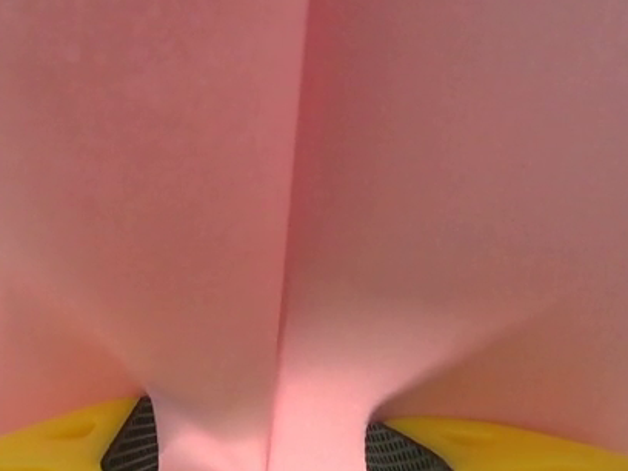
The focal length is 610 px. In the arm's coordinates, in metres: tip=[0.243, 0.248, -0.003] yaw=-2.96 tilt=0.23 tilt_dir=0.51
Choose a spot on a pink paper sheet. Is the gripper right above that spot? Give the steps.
Pink paper sheet: pixel (511, 34)
Going straight down, the gripper lands at: (276, 427)
Gap right in the image: about 0.023 m
Gap up in the image: about 0.063 m
Image right, in the arm's axes = (cos(yaw), sin(yaw)) = (cos(-2.96), sin(-2.96)) = (-0.984, -0.181)
Image up, in the arm's axes = (-sin(yaw), cos(yaw)) = (0.181, -0.984)
Move = gap right * image right + gap up * image up = 0.023 * (-0.984, -0.181) + 0.063 * (0.181, -0.984) = (-0.011, -0.066) m
Target = tip + move = (0.243, 0.248) + (-0.011, -0.066) = (0.232, 0.182) m
Length of the move = sqrt((-0.011)^2 + (-0.066)^2) = 0.067 m
Lined up (within 0.02 m)? 0.067 >= 0.02, so no
